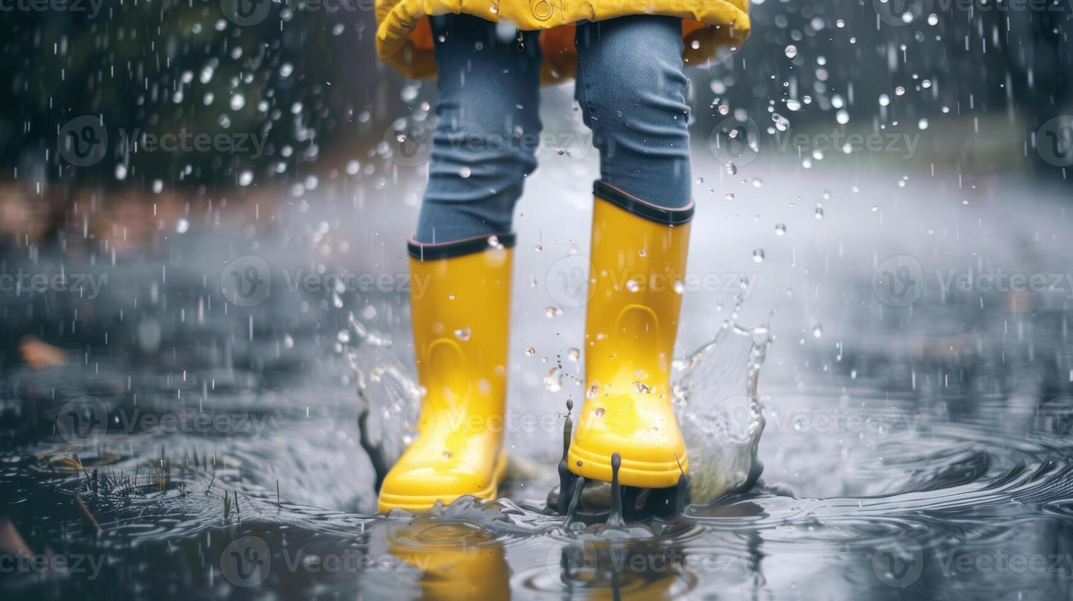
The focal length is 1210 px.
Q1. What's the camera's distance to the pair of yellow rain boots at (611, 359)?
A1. The camera is 39 in from the pair of yellow rain boots at (611, 359).

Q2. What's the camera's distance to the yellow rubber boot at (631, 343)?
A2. The camera is 39 in from the yellow rubber boot at (631, 343).

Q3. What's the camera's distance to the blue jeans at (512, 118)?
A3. The camera is 40 in from the blue jeans at (512, 118).

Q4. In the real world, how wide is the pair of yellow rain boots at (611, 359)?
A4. I'd put it at 10 in.

